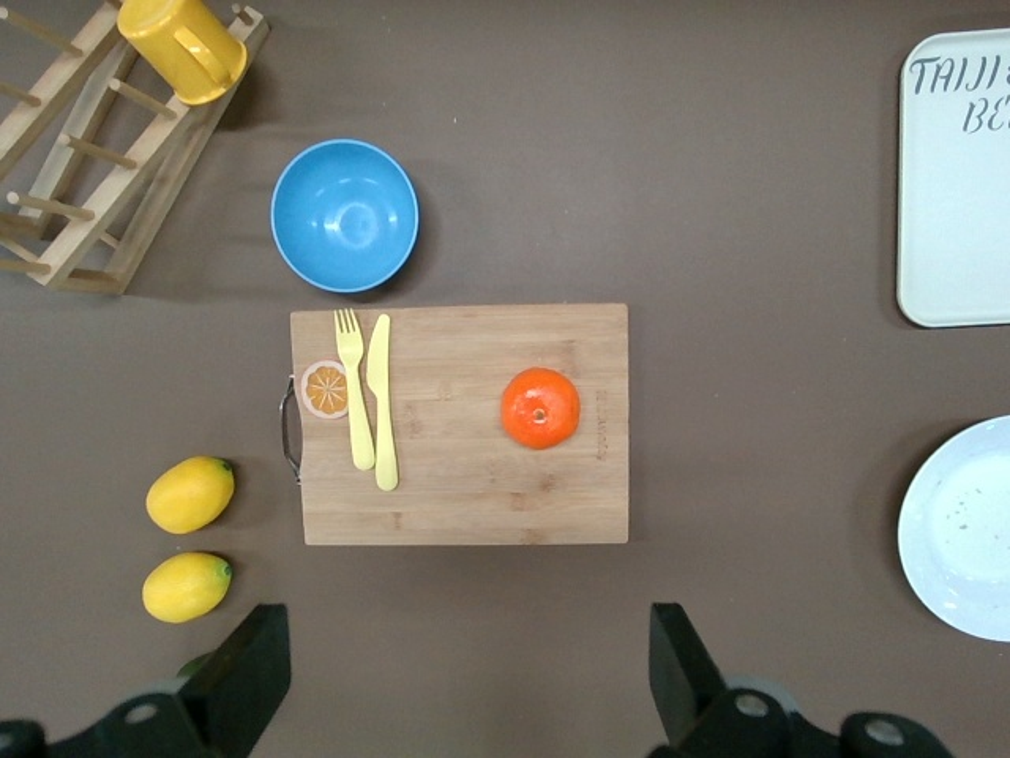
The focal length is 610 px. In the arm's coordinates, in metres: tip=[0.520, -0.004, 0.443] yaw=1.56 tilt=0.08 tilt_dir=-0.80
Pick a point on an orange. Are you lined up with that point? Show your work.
Orange: pixel (542, 406)
Going straight down, the gripper lands at: (522, 393)
Error right in the image ≈ 0.017 m
Error up in the image ≈ -0.012 m
Image right, in the arm's axes = (cos(yaw), sin(yaw)) = (cos(1.56), sin(1.56)) = (0.011, 1.000)
Image up, in the arm's axes = (-sin(yaw), cos(yaw)) = (-1.000, 0.011)
Move = error right × image right + error up × image up = 0.017 × (0.011, 1.000) + (-0.012) × (-1.000, 0.011) = (0.012, 0.017) m
New position = tip + move = (0.520, -0.004) + (0.012, 0.017) = (0.532, 0.013) m
Length of the move = √(0.012² + 0.017²) = 0.021 m
Lined up (within 0.02 m)? 0.021 ≥ 0.02, so no
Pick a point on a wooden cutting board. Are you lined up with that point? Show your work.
Wooden cutting board: pixel (475, 488)
Going straight down, the gripper lands at: (522, 393)
Error right in the image ≈ -0.051 m
Error up in the image ≈ -0.104 m
Image right, in the arm's axes = (cos(yaw), sin(yaw)) = (cos(1.56), sin(1.56)) = (0.011, 1.000)
Image up, in the arm's axes = (-sin(yaw), cos(yaw)) = (-1.000, 0.011)
Move = error right × image right + error up × image up = -0.051 × (0.011, 1.000) + (-0.104) × (-1.000, 0.011) = (0.103, -0.052) m
New position = tip + move = (0.520, -0.004) + (0.103, -0.052) = (0.623, -0.056) m
Length of the move = √(0.103² + (-0.052)²) = 0.115 m
Lined up (within 0.02 m)? 0.115 ≥ 0.02, so no
